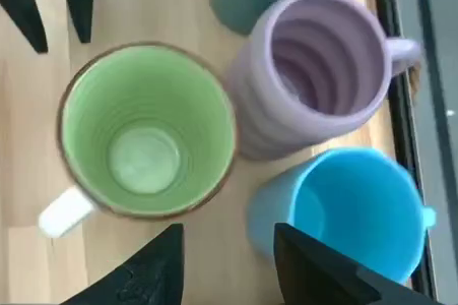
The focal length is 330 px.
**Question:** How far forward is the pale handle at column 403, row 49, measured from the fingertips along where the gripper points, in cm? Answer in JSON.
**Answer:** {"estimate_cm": 12.2}

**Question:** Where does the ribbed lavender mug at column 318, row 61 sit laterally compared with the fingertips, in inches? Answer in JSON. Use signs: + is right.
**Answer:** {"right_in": 2.7}

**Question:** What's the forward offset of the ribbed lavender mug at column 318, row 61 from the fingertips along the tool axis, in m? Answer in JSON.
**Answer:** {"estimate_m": 0.141}

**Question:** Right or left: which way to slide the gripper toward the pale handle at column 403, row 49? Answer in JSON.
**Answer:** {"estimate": "right"}

